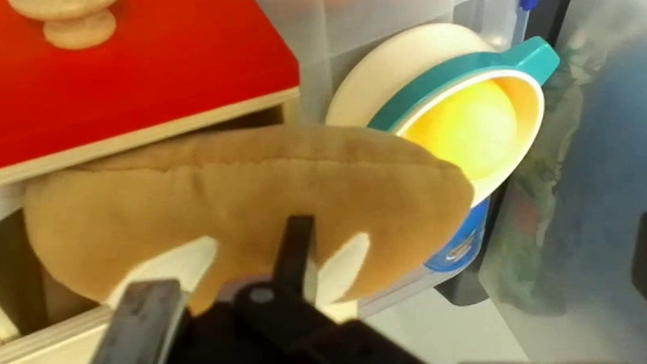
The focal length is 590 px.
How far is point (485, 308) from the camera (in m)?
0.807
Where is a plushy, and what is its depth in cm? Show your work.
Location: (246, 194)
Opposite edges: (28, 236), (471, 200)
Size in the image = sqrt((471 - 28)**2 + (236 - 200)**2) = 444 px
Physical size ~ 12.9 cm
Distance from the camera = focal length * physical size / size in the image = 590 * 12.9 / 444 = 17.1 cm
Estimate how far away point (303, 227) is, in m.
0.147
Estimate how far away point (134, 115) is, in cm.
16.7
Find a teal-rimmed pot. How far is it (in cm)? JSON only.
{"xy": [414, 78], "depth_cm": 30.8}
